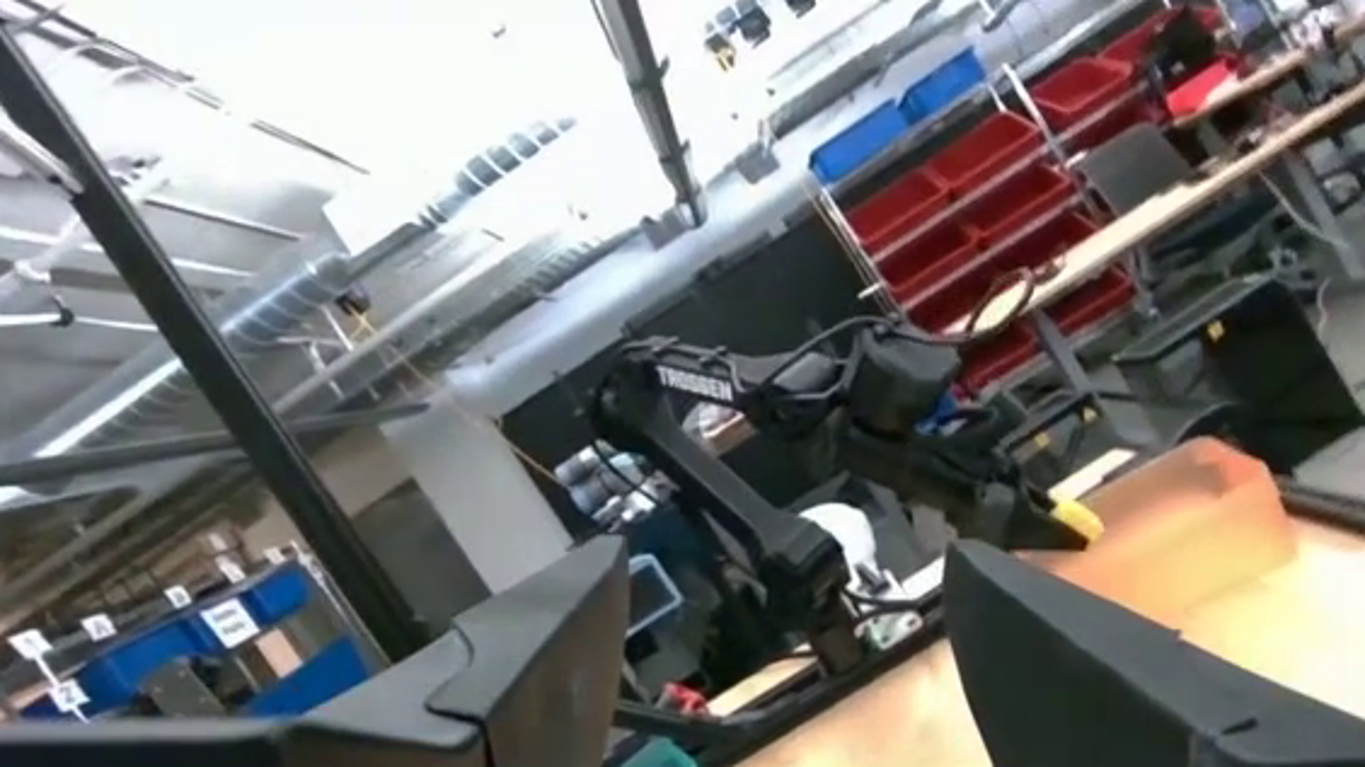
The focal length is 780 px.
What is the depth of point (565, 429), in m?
5.044
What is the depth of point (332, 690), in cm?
400.6
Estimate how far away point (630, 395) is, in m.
0.774
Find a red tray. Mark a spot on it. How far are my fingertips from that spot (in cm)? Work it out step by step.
Where the fingertips would meet: pixel (797, 562), depth: about 10.9 cm
Red tray: pixel (889, 216), depth: about 428.0 cm
Ahead = object depth - fingertip depth = 428.0 - 10.9 = 417.1 cm
Right of the fingertips: about 90.8 cm
Down from the fingertips: about -118.5 cm
Total distance = sqrt(ahead^2 + right^2 + down^2) = sqrt(417.1^2 + 90.8^2 + (-118.5)^2) = 443.0 cm
